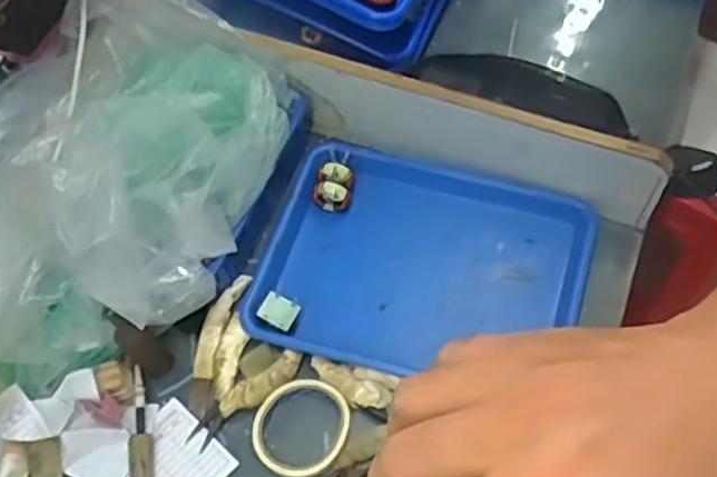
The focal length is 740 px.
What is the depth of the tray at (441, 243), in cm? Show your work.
Opposite edges: (267, 243), (580, 315)
Real size ≈ 34.5 cm
Size in the image = √((580 − 267)² + (315 − 243)²) = 321 px
Depth = focal length × real size / size in the image = 740 × 34.5 / 321 = 79.5 cm
